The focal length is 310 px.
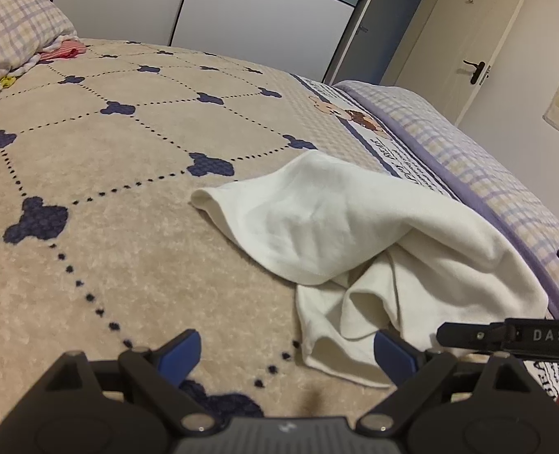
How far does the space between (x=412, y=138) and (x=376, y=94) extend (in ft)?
1.16

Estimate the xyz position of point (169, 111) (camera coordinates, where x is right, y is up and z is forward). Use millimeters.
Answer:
(-182, 196, 464)

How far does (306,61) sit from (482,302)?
1662 mm

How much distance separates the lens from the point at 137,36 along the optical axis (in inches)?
48.51

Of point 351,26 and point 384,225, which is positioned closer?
point 384,225

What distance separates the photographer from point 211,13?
124.8 centimetres

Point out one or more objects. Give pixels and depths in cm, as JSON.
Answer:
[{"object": "pink garment", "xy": [65, 49], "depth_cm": 59.6}, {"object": "blanket", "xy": [85, 226], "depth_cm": 21.5}, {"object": "room door", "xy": [467, 41], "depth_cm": 155.1}, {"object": "purple plaid quilt", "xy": [475, 164], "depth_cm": 67.8}]

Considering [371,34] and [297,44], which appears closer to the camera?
[297,44]

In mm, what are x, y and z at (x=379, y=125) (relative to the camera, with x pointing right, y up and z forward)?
(307, 320, 881)

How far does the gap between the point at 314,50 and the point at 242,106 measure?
1.20 metres

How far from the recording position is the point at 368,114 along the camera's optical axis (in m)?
0.96

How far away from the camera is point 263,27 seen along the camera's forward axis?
53.23 inches

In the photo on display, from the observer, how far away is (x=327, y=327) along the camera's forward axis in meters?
0.20

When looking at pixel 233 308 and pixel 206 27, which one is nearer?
pixel 233 308

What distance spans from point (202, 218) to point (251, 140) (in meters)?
0.23

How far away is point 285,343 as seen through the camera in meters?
0.20

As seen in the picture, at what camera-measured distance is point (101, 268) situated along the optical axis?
19.1 cm

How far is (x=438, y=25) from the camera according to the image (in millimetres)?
1775
